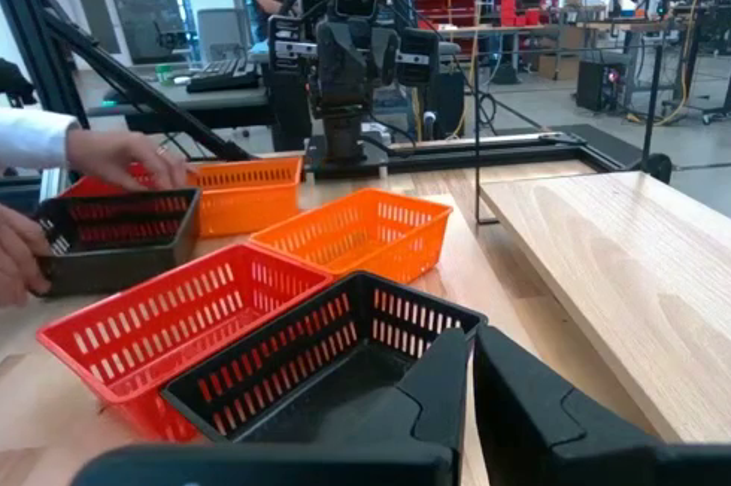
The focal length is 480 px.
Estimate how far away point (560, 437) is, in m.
0.059
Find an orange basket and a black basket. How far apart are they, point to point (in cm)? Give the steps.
Orange basket: pixel (373, 231), depth: about 57.1 cm
Black basket: pixel (121, 237), depth: about 55.0 cm
Offset across the image: about 28.9 cm
Depth offset = 57.1 - 55.0 = 2.1 cm
Straight-line distance = sqrt(offset across the image^2 + depth offset^2) = sqrt(28.9^2 + 2.1^2) = 29.0 cm
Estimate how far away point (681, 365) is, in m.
0.298
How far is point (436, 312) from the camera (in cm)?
32.8
